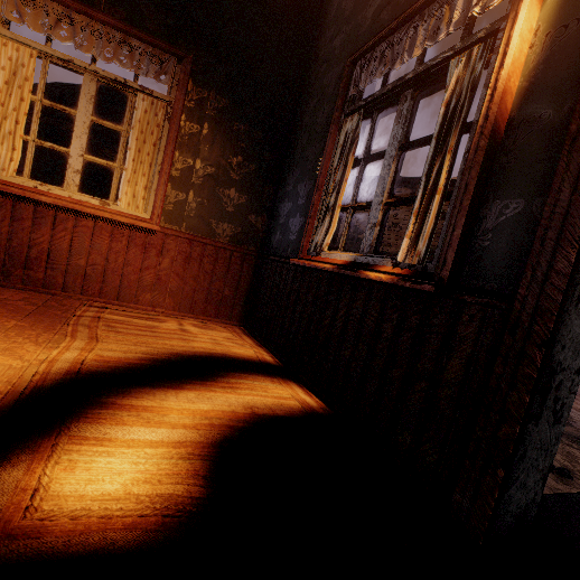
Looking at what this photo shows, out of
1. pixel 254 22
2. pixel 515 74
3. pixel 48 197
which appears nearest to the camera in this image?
pixel 515 74

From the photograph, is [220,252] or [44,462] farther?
[220,252]

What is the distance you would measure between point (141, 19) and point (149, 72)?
0.44 m

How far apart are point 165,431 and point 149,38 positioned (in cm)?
343

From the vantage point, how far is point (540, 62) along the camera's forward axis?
146 cm

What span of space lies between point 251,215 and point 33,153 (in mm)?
1994

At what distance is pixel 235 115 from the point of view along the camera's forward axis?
3.71m

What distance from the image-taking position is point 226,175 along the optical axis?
3762 millimetres

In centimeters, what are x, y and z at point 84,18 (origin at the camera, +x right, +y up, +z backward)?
(-171, 225, -309)

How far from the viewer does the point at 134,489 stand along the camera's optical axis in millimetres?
1008

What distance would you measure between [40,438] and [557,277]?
68.3 inches

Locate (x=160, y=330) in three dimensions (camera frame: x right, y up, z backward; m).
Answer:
(-1.02, -0.33, -2.81)

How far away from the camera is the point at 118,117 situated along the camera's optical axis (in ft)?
161

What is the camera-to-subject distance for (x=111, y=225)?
11.1 feet

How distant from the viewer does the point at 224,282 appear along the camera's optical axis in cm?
387

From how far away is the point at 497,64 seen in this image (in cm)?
153

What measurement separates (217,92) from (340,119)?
1485 millimetres

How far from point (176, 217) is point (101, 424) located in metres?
2.68

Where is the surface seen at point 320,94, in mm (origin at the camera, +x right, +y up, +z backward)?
(286, 1829, -3458)

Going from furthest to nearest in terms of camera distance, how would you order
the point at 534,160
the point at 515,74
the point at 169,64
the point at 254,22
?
the point at 254,22 → the point at 169,64 → the point at 515,74 → the point at 534,160

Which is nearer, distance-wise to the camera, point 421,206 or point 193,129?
point 421,206

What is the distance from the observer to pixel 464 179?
1.56 m

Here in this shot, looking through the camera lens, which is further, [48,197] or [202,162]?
[202,162]
